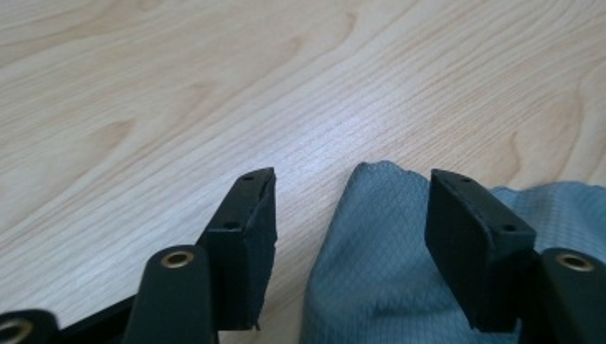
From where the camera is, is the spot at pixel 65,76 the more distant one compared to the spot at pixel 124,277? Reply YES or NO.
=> YES
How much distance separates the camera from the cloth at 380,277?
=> 10.5 centimetres from the camera.
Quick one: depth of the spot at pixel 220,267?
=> It's 7.1 centimetres away.
